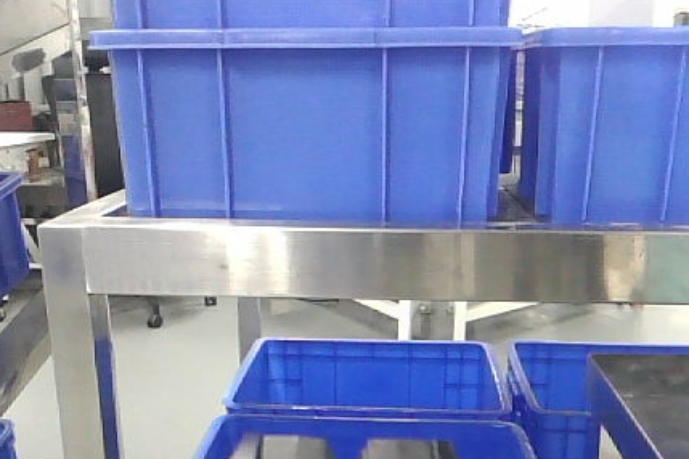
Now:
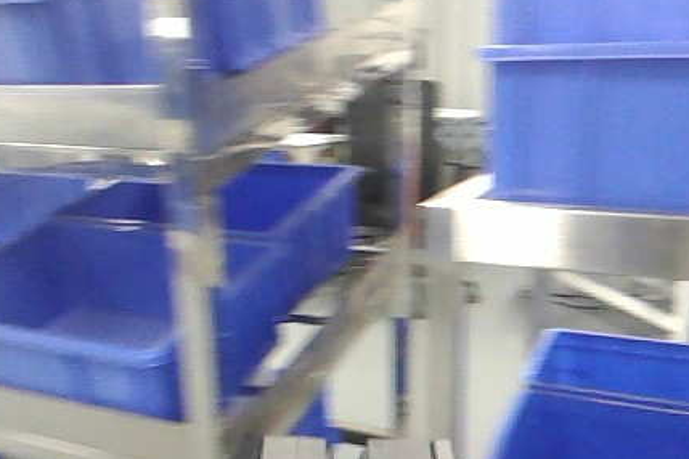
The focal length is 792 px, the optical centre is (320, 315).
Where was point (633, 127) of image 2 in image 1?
[279, 127]
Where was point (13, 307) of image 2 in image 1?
out of view
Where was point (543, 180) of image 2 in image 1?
[190, 190]
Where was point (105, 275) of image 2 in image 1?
out of view
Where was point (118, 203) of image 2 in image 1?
out of view
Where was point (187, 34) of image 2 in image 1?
out of view
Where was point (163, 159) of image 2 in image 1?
out of view
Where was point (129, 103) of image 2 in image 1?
out of view
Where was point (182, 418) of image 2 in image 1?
out of view
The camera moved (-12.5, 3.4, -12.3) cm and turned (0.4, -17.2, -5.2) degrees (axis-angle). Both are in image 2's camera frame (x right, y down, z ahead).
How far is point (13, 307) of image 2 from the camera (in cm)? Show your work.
Match in image 1: out of view, so can't triangulate
Estimated depth ≈ 122.4 cm
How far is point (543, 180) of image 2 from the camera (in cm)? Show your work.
Match in image 1: (190, 190)
Lens distortion: small
Corrected for the turn = (190, 190) rotated by (-0.4, 17.2, 5.2) degrees = (441, 196)
Parallax in x = 441 − 543 = -102 px
Pixels from centre = 441 − 320 = 121 px
Depth = (focal length × move right − pixels from centre × move ahead) / parallax = (792 × (-12.5) − 121 × (-12.3)) / (-102) = (-9900 − (-1488.3)) / (-102) = -8411.7 / (-102) = 82.5 cm
